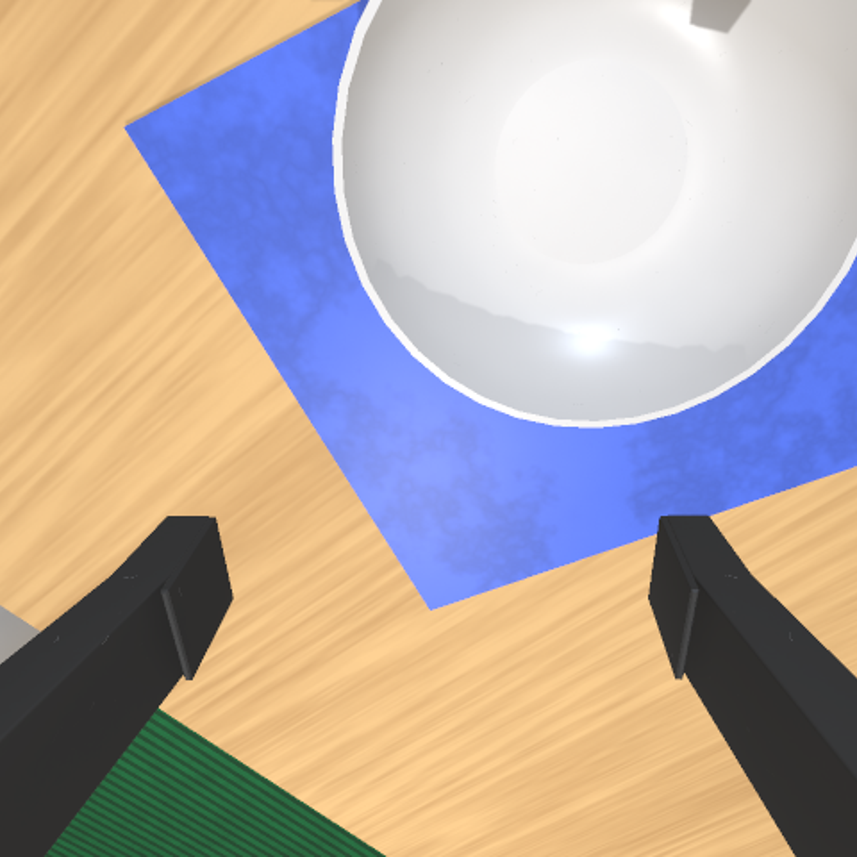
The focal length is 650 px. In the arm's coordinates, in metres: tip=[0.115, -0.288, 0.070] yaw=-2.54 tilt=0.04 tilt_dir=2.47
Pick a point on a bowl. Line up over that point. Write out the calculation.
Bowl: at (609, 188)
Going straight down, the gripper lands at: (453, 362)
Gap right in the picture ≈ 0.062 m
Gap up in the picture ≈ 0.060 m
Picture right, in the arm's axes = (cos(yaw), sin(yaw)) = (cos(-2.54), sin(-2.54)) = (-0.824, -0.566)
Picture up, in the arm's axes = (-sin(yaw), cos(yaw)) = (0.566, -0.824)
Move = gap right * picture right + gap up * picture up = 0.062 * (-0.824, -0.566) + 0.060 * (0.566, -0.824) = (-0.017, -0.085) m
New position = tip + move = (0.115, -0.288) + (-0.017, -0.085) = (0.098, -0.373) m
Distance to move = sqrt((-0.017)^2 + (-0.085)^2) = 0.087 m
Already lined up (within 0.02 m)? 0.087 >= 0.02, so no
